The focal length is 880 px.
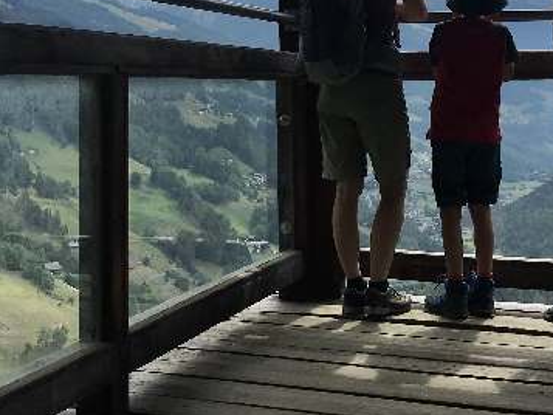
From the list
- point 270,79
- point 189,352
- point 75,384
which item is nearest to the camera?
point 75,384

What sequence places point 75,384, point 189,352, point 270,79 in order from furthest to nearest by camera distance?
1. point 270,79
2. point 189,352
3. point 75,384

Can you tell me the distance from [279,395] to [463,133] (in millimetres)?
1304

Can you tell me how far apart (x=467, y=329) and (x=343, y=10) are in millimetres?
1282

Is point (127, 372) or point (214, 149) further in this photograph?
point (214, 149)

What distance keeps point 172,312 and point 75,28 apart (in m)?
0.97

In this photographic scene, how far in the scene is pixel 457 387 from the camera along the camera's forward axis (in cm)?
268

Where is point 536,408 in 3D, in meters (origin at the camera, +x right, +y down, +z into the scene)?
(0.72, 0.54, 2.52)

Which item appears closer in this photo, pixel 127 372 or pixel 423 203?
pixel 127 372

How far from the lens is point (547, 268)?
3779 millimetres

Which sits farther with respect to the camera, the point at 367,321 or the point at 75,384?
the point at 367,321

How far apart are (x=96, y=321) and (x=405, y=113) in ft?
4.69

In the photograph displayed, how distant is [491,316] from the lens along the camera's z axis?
11.7ft

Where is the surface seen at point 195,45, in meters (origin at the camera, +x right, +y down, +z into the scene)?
(-0.26, -0.53, 2.82)

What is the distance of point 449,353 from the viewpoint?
3.04 metres

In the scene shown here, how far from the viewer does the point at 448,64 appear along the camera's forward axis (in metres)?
3.35

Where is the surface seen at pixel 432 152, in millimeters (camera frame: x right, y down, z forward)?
(612, -218, 3437)

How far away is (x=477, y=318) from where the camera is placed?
3532mm

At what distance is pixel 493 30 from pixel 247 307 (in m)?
1.42

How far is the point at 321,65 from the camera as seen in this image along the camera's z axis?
3.14m

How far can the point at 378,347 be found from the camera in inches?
123

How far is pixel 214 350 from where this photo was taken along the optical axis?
121 inches

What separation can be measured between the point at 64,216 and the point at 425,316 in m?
1.78
